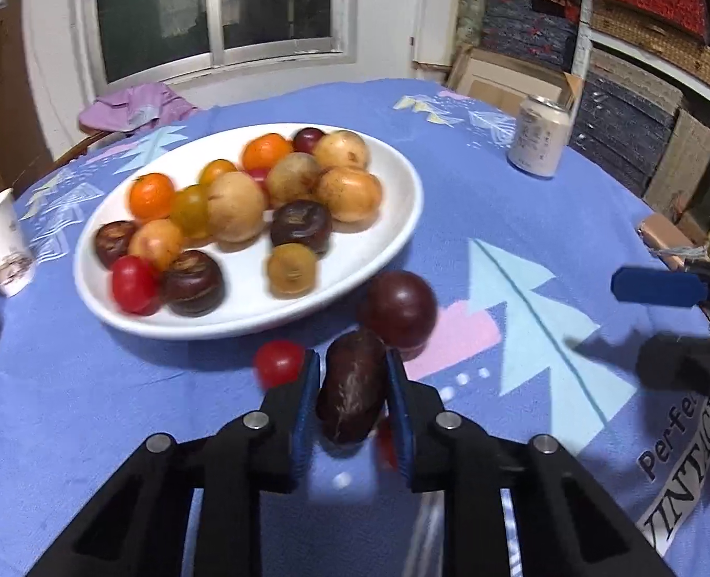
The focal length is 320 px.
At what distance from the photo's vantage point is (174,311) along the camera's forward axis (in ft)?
0.52

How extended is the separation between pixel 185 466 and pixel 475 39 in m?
1.85

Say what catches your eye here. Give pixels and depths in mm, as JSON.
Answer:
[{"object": "white oval plate", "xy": [392, 244], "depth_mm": 161}, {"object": "dark brown chestnut-like fruit", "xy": [353, 387], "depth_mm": 104}, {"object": "red cherry tomato", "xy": [278, 362], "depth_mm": 131}, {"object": "dark purple plum", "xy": [400, 308], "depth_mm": 140}, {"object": "drink can", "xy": [538, 136], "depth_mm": 284}]

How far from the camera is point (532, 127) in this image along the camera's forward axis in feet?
0.93

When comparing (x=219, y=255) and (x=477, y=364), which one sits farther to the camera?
(x=219, y=255)

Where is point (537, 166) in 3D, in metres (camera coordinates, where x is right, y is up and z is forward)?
(0.210, 0.139, 0.308)

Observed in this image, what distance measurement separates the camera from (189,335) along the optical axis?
4.88 inches

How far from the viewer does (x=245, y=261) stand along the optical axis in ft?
0.65

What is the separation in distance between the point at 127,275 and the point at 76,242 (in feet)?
0.57

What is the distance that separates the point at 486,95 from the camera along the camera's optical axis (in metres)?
1.14

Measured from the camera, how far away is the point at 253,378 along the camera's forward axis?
5.91 inches

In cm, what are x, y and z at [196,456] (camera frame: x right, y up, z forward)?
(-4.1, -4.4, 6.8)

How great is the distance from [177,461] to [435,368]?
0.13m

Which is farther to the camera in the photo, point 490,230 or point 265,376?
point 490,230

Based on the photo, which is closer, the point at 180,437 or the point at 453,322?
the point at 180,437

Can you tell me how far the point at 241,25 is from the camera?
0.95m

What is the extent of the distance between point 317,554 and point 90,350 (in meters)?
0.17

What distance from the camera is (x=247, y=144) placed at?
236mm
